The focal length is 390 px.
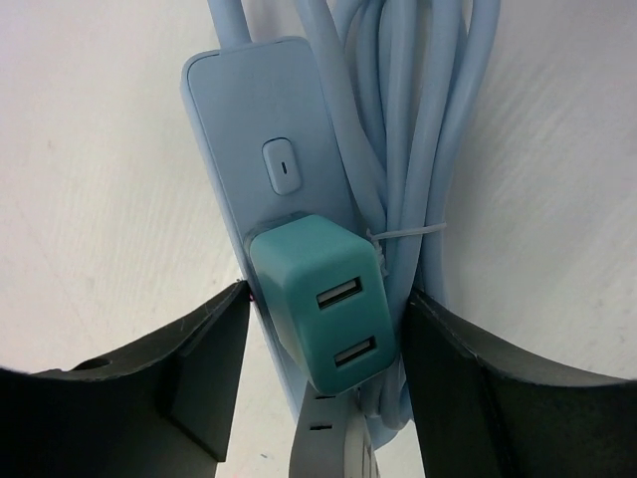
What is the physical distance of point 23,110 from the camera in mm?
180

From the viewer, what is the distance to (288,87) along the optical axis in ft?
0.387

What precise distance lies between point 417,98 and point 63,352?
0.839 ft

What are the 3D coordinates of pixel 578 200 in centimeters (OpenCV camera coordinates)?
(9.5, -1.7, 14.7)

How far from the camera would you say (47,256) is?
214 mm

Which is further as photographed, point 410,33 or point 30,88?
point 30,88

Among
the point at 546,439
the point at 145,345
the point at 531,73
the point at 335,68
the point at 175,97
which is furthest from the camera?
the point at 175,97

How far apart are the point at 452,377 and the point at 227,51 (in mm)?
104

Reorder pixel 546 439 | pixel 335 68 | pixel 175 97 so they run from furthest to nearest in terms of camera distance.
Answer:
pixel 175 97 > pixel 335 68 > pixel 546 439

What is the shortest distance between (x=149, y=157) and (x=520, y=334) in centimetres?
18.4

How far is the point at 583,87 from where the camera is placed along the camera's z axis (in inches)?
5.20

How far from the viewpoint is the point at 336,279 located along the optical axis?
0.104m

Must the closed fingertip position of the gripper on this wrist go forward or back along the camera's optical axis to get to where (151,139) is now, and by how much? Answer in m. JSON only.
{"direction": "forward", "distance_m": 0.023}

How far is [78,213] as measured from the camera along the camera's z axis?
7.76 inches

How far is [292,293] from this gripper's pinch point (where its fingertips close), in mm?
49

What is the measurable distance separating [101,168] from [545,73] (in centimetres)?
19.0

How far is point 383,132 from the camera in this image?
0.133m

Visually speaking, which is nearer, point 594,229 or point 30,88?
point 594,229

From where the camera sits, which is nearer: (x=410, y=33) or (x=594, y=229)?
(x=410, y=33)

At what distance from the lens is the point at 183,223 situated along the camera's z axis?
0.186 m

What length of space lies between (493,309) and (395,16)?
0.404ft

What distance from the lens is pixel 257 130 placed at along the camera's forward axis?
119mm

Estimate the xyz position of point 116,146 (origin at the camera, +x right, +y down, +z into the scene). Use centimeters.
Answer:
(-9.6, -4.5, 17.7)

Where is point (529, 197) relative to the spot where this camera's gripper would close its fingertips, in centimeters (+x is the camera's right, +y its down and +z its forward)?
(7.9, -3.6, 0.1)

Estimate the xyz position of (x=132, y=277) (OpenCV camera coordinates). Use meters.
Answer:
(-0.102, 0.017, 0.206)

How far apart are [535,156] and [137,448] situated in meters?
0.150

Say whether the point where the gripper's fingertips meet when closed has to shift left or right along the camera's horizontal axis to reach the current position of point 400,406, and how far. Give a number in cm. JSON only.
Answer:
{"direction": "right", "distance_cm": 2.9}
